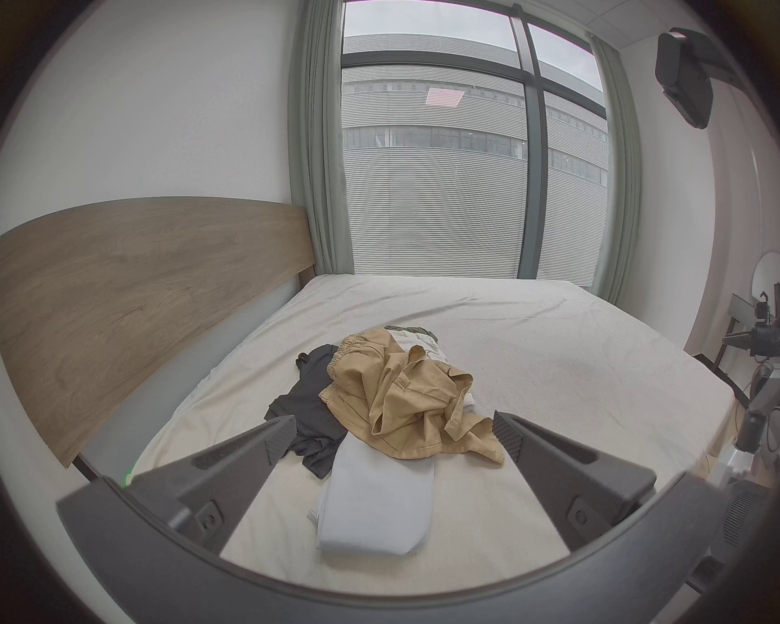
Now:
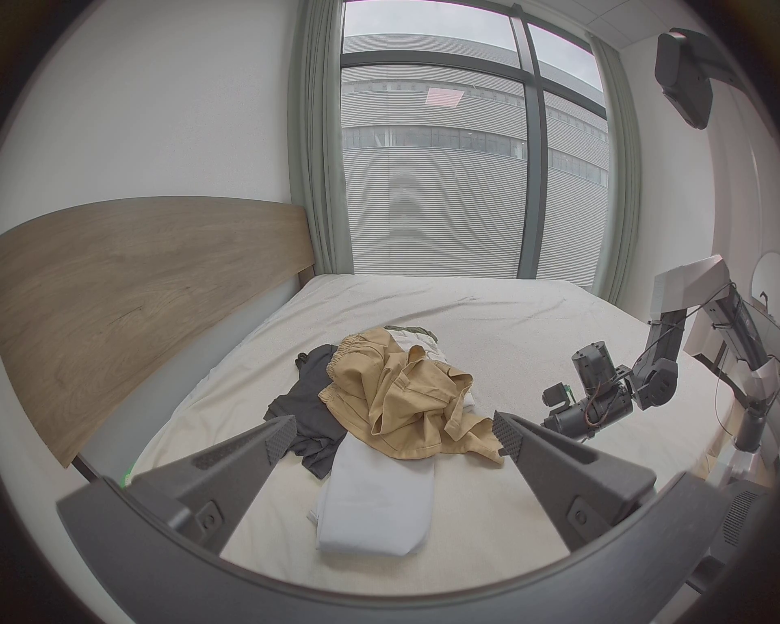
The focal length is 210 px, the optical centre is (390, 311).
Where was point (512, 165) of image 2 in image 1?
[512, 165]
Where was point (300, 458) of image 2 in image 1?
[300, 458]
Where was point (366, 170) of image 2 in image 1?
[367, 170]
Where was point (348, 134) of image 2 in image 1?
[349, 134]
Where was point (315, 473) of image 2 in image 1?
[315, 473]
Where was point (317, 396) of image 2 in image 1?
[318, 396]
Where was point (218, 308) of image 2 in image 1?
[219, 308]
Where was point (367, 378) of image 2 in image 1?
[367, 378]
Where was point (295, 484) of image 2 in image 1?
[296, 483]
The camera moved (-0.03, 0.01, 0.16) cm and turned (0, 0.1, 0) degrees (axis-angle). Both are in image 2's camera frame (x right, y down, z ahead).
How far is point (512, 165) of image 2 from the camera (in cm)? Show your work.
Match in image 1: (512, 165)
Lens distortion: too large to triangulate
Estimated depth ≈ 123.7 cm
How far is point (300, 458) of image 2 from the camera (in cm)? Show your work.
Match in image 1: (300, 458)
Lens distortion: too large to triangulate
Estimated depth ≈ 29.2 cm
